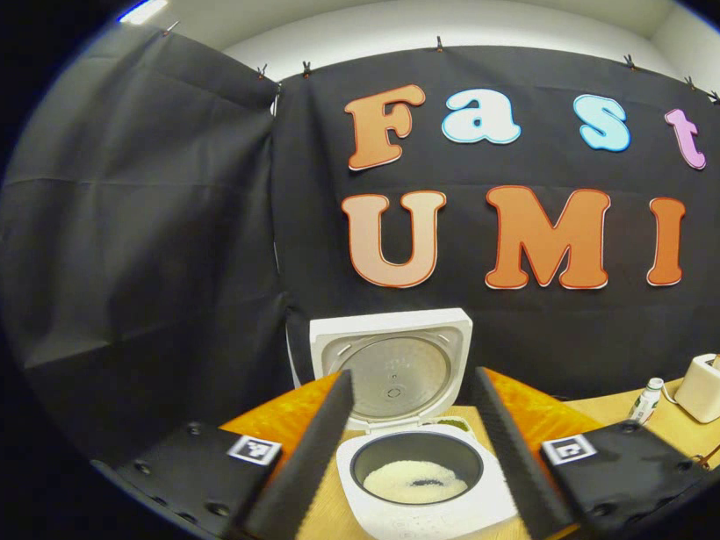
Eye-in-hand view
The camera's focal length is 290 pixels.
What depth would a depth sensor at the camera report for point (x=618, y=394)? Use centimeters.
Along the camera's viewing axis, point (x=618, y=394) is 47.9 centimeters out.
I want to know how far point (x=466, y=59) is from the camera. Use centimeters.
The estimated depth of point (x=466, y=59) from the camera is 62.2 centimeters.
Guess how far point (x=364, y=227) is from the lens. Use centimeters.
From the lens, point (x=364, y=227) is about 83.9 centimeters away.
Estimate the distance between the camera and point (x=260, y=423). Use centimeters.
From the look of it, point (x=260, y=423) is 9.6 centimeters from the camera.
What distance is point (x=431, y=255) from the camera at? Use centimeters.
Seen from the camera, point (x=431, y=255) lies at a depth of 76.0 centimeters.
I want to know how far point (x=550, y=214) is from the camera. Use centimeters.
The scene depth at point (x=550, y=214) is 60.0 centimeters.
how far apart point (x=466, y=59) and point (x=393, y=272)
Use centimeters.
The vector from point (x=466, y=59) to point (x=393, y=272) has a length of 85.0 centimeters.
